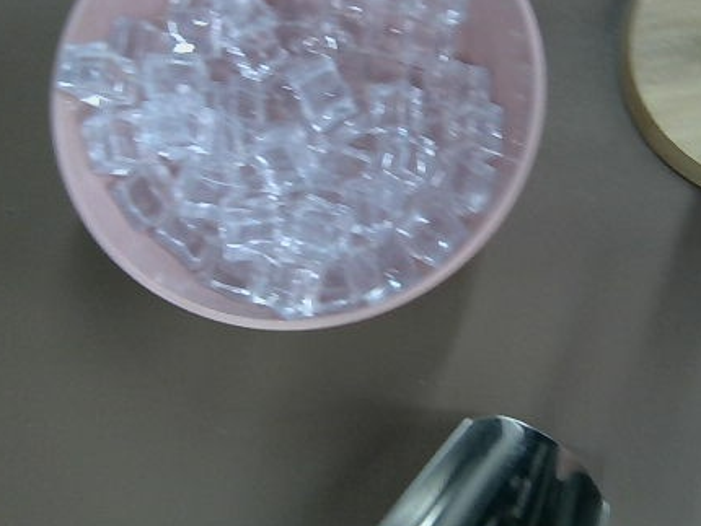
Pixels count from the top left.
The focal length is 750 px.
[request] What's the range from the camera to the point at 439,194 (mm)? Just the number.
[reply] 324
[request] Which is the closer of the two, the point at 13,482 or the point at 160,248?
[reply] point at 160,248
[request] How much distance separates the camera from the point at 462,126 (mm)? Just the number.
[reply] 328
